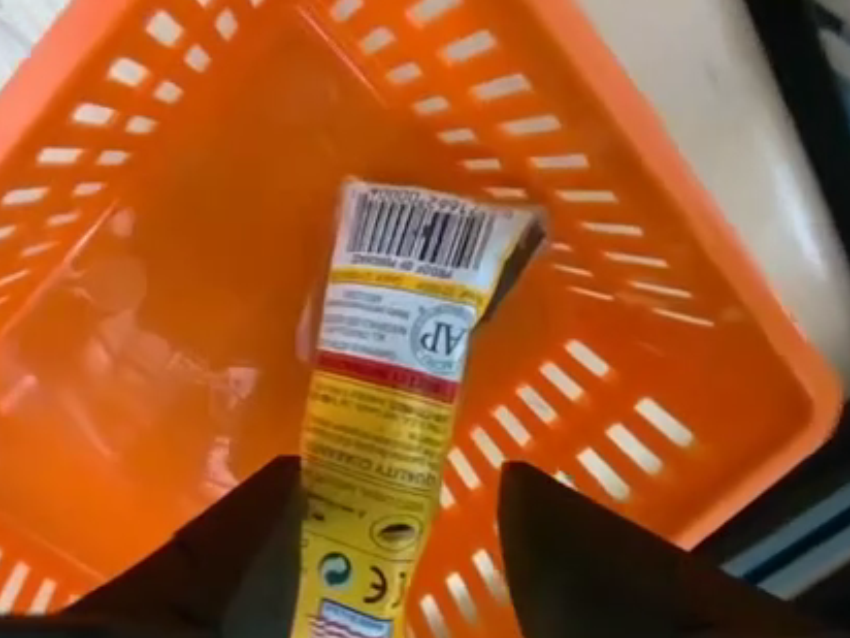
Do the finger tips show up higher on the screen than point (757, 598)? yes
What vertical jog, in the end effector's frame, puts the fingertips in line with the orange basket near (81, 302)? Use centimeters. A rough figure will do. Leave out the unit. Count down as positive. -2
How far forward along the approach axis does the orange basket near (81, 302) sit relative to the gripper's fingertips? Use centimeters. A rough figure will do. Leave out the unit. 5
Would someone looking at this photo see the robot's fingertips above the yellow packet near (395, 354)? no
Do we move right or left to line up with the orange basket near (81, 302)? left
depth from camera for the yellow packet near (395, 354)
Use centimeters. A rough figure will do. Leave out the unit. 10
